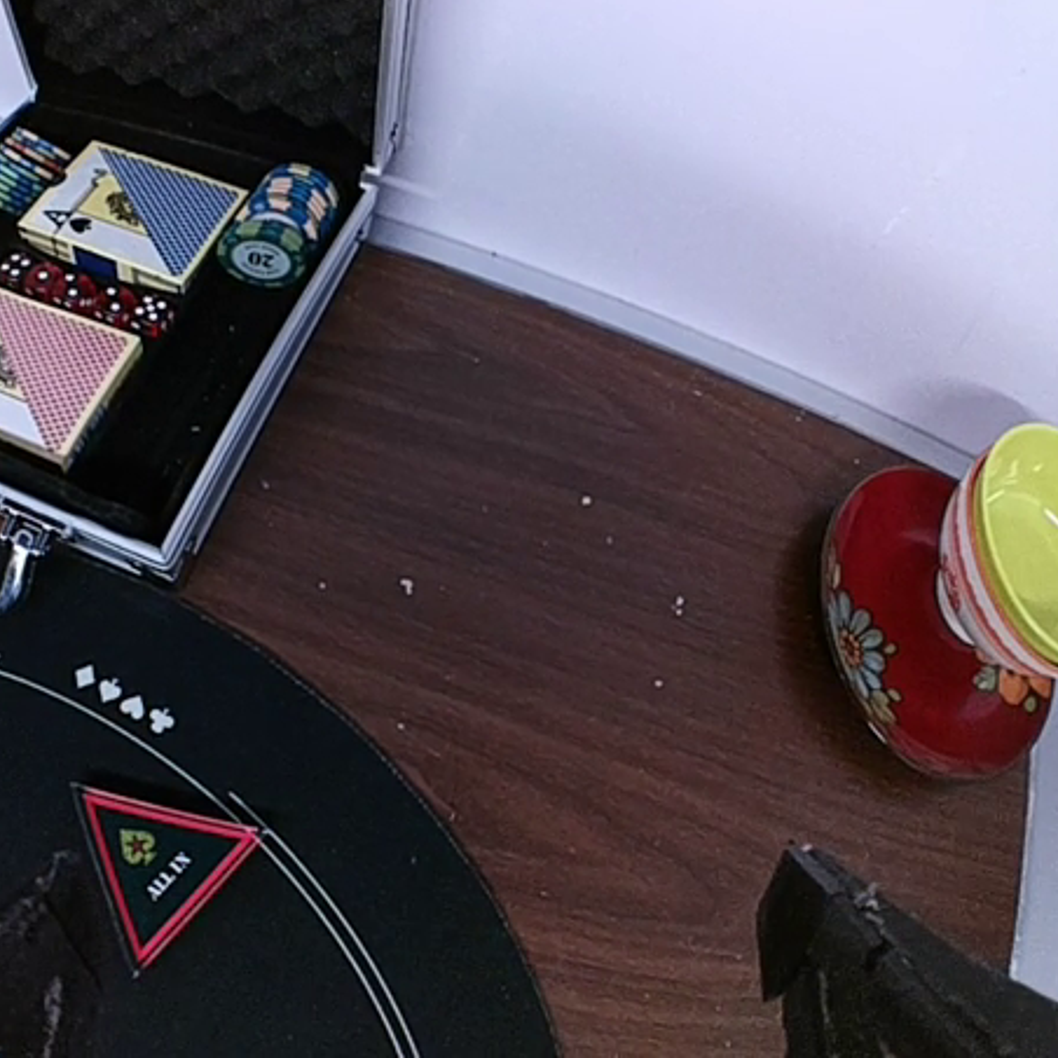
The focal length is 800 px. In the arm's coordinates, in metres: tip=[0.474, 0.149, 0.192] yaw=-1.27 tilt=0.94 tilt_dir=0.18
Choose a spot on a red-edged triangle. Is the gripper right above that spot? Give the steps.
Red-edged triangle: pixel (167, 860)
Where the gripper would land: (357, 907)
Gap right in the picture: about -0.065 m
Gap up in the picture: about 0.013 m
Picture right, in the arm's axes = (cos(yaw), sin(yaw)) = (cos(-1.27), sin(-1.27)) = (0.296, -0.955)
Picture up, in the arm's axes = (-sin(yaw), cos(yaw)) = (0.955, 0.296)
Move = gap right * picture right + gap up * picture up = -0.065 * (0.296, -0.955) + 0.013 * (0.955, 0.296) = (-0.007, 0.066) m
Target = tip + move = (0.474, 0.149) + (-0.007, 0.066) = (0.467, 0.215) m
Distance to move = sqrt((-0.007)^2 + 0.066^2) = 0.066 m
Lined up (within 0.02 m)? 0.066 >= 0.02, so no
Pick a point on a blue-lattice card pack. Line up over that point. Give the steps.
Blue-lattice card pack: pixel (129, 216)
Where the gripper would land: (357, 907)
Gap right in the picture: about -0.116 m
Gap up in the picture: about 0.275 m
Picture right, in the arm's axes = (cos(yaw), sin(yaw)) = (cos(-1.27), sin(-1.27)) = (0.296, -0.955)
Picture up, in the arm's axes = (-sin(yaw), cos(yaw)) = (0.955, 0.296)
Move = gap right * picture right + gap up * picture up = -0.116 * (0.296, -0.955) + 0.275 * (0.955, 0.296) = (0.228, 0.192) m
Target = tip + move = (0.474, 0.149) + (0.228, 0.192) = (0.702, 0.341) m
Distance to move = sqrt(0.228^2 + 0.192^2) = 0.298 m
Lined up before moving (within 0.02 m)? 0.298 >= 0.02, so no
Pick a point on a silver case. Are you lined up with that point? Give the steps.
Silver case: pixel (36, 525)
Where the gripper would land: (357, 907)
Gap right in the picture: about -0.121 m
Gap up in the picture: about 0.121 m
Picture right, in the arm's axes = (cos(yaw), sin(yaw)) = (cos(-1.27), sin(-1.27)) = (0.296, -0.955)
Picture up, in the arm's axes = (-sin(yaw), cos(yaw)) = (0.955, 0.296)
Move = gap right * picture right + gap up * picture up = -0.121 * (0.296, -0.955) + 0.121 * (0.955, 0.296) = (0.080, 0.151) m
Target = tip + move = (0.474, 0.149) + (0.080, 0.151) = (0.554, 0.300) m
Distance to move = sqrt(0.080^2 + 0.151^2) = 0.171 m
Lined up (within 0.02 m)? 0.171 >= 0.02, so no
